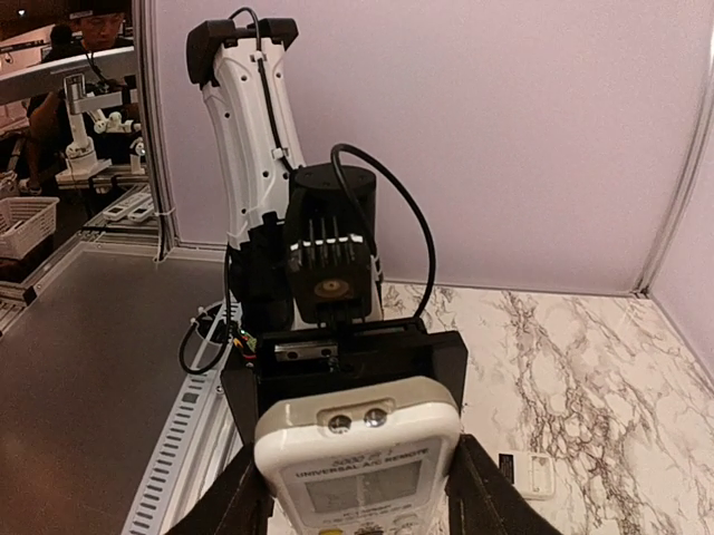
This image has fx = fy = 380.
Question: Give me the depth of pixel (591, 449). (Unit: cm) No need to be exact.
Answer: 37 cm

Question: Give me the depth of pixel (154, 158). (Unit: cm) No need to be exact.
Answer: 62 cm

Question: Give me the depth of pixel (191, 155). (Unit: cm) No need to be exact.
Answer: 63 cm

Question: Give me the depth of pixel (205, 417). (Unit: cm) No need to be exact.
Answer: 40 cm

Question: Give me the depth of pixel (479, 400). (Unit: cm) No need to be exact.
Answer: 44 cm

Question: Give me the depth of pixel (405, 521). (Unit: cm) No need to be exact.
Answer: 10 cm

